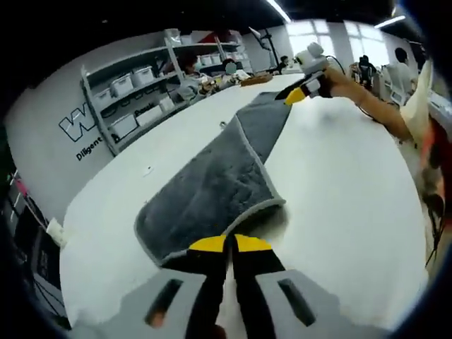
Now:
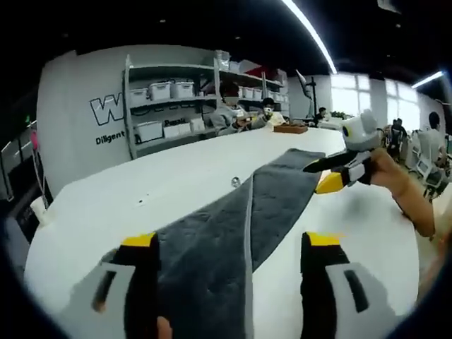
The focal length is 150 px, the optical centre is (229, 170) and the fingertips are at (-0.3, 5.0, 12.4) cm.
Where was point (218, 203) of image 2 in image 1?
[216, 139]
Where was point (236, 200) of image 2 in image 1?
[230, 133]
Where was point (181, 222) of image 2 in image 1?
[192, 160]
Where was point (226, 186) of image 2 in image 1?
[216, 130]
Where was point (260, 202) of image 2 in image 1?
[249, 128]
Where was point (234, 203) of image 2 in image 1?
[229, 135]
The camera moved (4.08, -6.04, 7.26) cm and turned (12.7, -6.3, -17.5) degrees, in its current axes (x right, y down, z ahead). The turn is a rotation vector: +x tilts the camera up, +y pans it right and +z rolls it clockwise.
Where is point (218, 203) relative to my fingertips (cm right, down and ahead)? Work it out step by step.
In image 1: (216, 139)
Lens distortion: small
Without the rotation = (216, 139) rotated by (-12.7, 6.3, 17.5) degrees = (237, 172)
Disparity in y = 172 − 203 = -31 px
Pixels from centre = 172 − 170 = 2 px
Depth = (focal length × move down − pixels from centre × move ahead) ÷ disparity = (150 × (-6.04) − 2 × 7.26) ÷ (-31) = (-906 − 14.52) ÷ (-31) = -920.52 ÷ (-31) = 29.7 cm
Right of the camera ≈ -2.2 cm
Down from the camera ≈ 6.8 cm
From the fingertips = (right, down, depth) − fingertips = (-2.2, 6.8, 29.7) − (-0.3, 5.0, 12.4) = (-1.9, 1.8, 17.3) cm
Would closing now pinch that exact spot? no
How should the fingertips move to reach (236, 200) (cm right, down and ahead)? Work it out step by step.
In image 1: (230, 133)
Lens distortion: too large to triangulate
Depth by eye ≈ 29.1 cm
Right of the camera ≈ 1.5 cm
Down from the camera ≈ 6.1 cm
From the fingertips = (right, down, depth) − fingertips = (1.5, 6.1, 29.1) − (-0.3, 5.0, 12.4) = (1.8, 1.1, 16.7) cm
Would closing now pinch that exact spot? no
